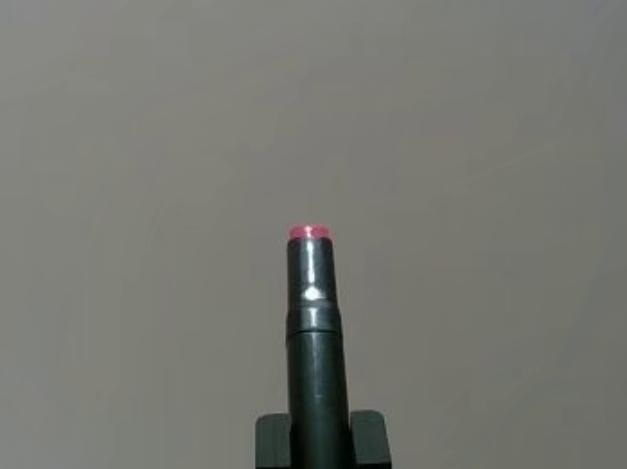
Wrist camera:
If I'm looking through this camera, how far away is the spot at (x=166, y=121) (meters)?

0.32 meters

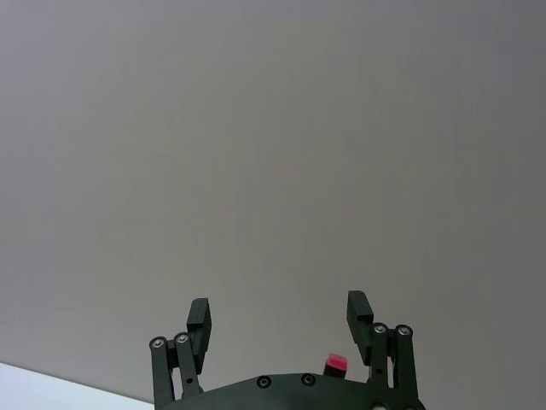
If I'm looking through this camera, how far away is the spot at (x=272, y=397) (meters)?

0.10 meters

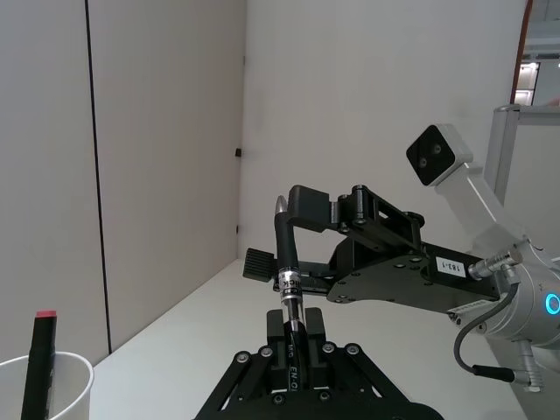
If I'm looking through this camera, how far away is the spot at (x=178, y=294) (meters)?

0.60 meters

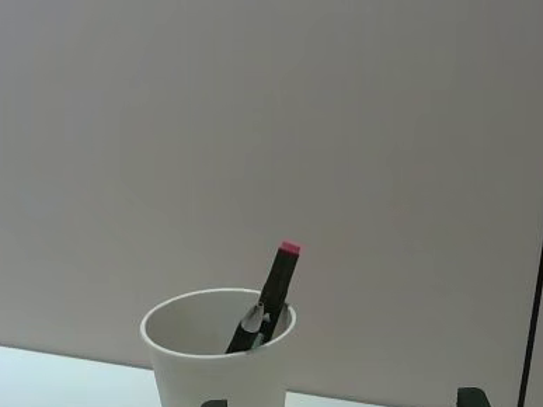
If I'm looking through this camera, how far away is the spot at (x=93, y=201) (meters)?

0.45 meters

